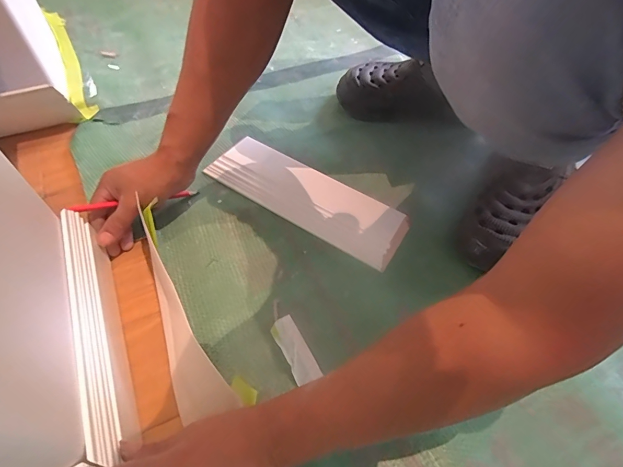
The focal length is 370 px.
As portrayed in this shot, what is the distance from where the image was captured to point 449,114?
25.10 inches

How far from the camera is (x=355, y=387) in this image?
29.8 centimetres

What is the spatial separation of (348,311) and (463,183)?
0.962ft

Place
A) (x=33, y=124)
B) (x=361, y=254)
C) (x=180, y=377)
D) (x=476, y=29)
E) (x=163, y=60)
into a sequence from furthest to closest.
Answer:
(x=163, y=60) → (x=33, y=124) → (x=361, y=254) → (x=180, y=377) → (x=476, y=29)

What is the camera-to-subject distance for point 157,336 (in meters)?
0.43

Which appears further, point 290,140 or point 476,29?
point 290,140

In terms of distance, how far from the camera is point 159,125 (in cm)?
62.7

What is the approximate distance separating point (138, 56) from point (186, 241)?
492 millimetres

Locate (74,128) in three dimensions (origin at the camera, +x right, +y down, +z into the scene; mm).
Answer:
(-395, -175, 617)

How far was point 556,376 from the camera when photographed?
228mm

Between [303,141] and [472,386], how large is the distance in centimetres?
46.8

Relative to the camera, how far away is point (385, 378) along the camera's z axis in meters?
0.28

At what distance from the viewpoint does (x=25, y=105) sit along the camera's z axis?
0.54 m

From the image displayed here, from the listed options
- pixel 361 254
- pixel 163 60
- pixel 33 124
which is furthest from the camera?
pixel 163 60

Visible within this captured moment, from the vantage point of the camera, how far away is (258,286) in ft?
1.53

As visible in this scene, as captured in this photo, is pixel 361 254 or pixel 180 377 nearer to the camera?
pixel 180 377

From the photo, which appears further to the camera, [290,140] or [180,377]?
[290,140]

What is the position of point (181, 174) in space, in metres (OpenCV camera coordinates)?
(-0.159, -0.072, 0.451)

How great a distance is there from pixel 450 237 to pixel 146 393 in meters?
0.41

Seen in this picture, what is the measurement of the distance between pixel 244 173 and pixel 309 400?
0.36 meters

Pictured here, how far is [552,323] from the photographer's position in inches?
8.43

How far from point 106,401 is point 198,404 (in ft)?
0.28

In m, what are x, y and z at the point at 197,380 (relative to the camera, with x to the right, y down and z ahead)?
(-0.113, 0.146, 0.368)
